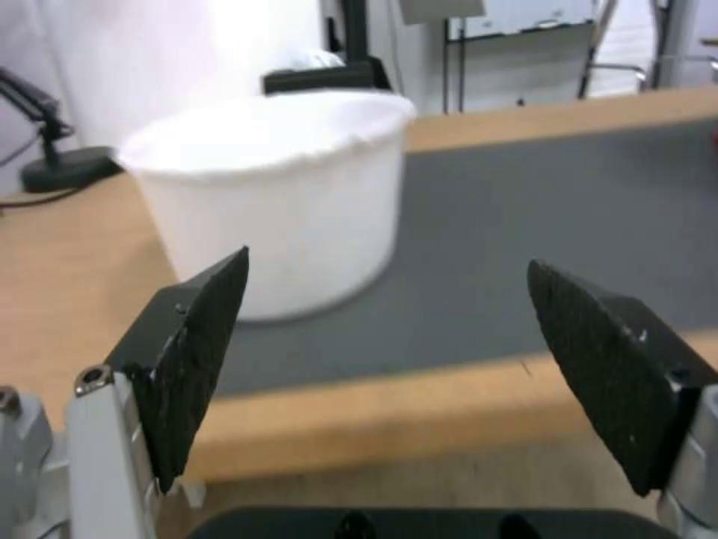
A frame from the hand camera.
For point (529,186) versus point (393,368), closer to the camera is point (393,368).
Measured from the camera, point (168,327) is nine centimetres away.
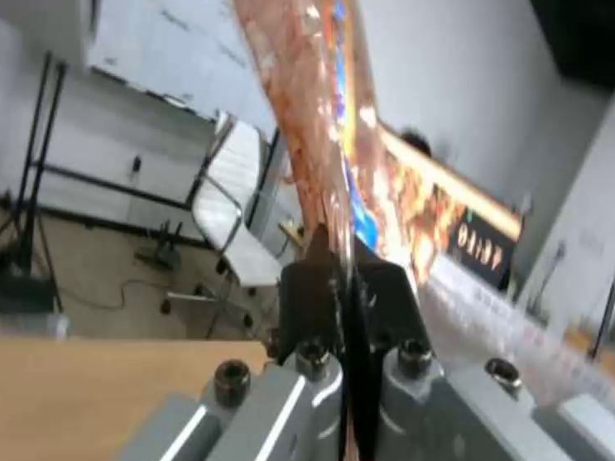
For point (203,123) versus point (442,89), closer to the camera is point (203,123).
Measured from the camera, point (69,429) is forty-eight centimetres away.
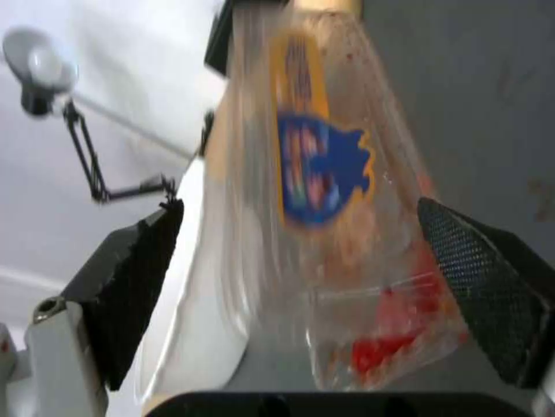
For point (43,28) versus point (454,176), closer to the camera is point (454,176).
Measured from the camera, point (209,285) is twenty-eight centimetres away.
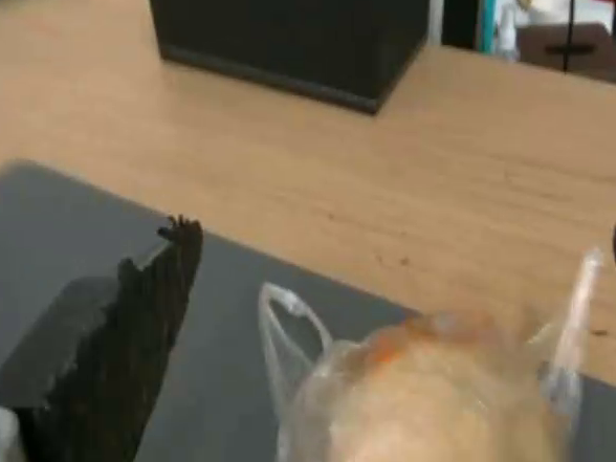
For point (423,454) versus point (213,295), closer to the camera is point (423,454).
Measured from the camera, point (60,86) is forty-three centimetres away.
